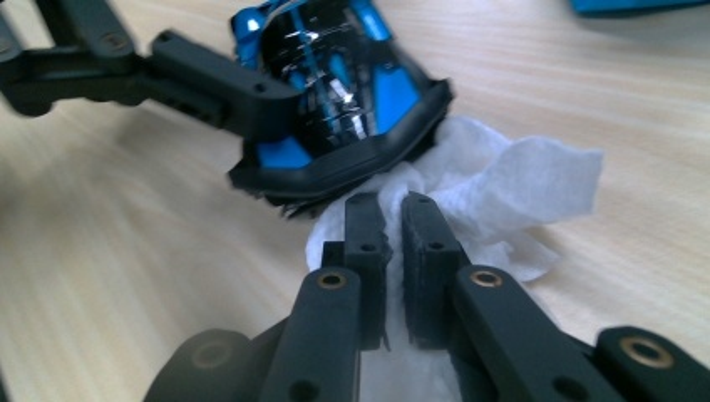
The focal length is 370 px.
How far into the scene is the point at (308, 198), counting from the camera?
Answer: 10.2 cm from the camera.
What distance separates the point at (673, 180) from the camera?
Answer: 10.1 cm or so.
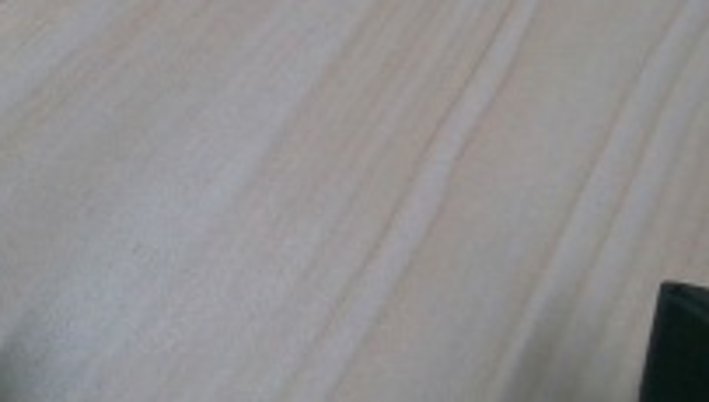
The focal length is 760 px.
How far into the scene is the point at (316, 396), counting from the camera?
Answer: 10.3 cm from the camera.
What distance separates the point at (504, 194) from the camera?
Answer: 12.7 cm or so.
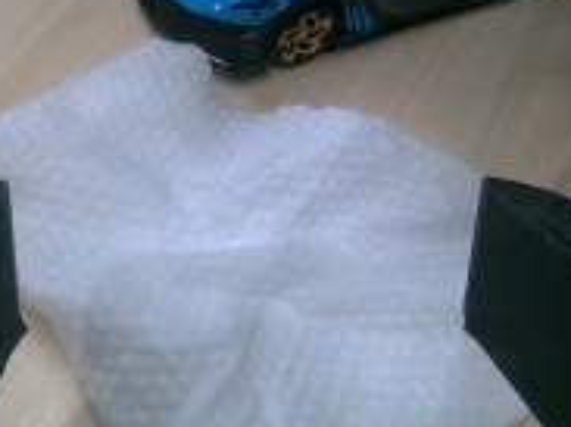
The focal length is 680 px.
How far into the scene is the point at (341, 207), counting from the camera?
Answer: 15.8 cm from the camera.
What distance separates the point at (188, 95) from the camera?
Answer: 16.6 cm or so.
